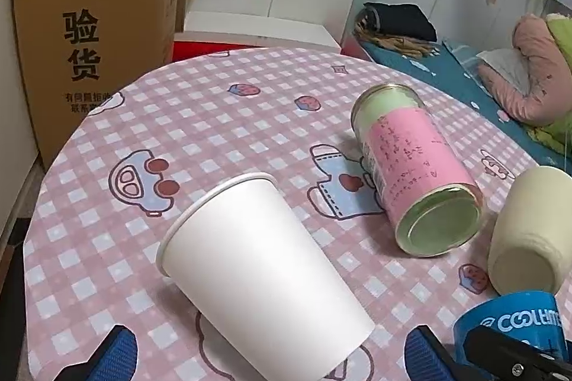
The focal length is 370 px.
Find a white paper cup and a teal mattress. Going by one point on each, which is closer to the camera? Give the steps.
White paper cup: at (238, 252), depth ≈ 14.3 cm
Teal mattress: at (449, 73), depth ≈ 133.5 cm
Depths: 14.3 < 133.5
Closer: white paper cup
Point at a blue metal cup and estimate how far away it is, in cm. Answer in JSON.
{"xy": [528, 316], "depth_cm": 14.3}
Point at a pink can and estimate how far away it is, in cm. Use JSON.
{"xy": [433, 202], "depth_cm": 20.1}
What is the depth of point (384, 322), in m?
0.202
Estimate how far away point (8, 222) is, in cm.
90.3
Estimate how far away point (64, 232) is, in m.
0.200
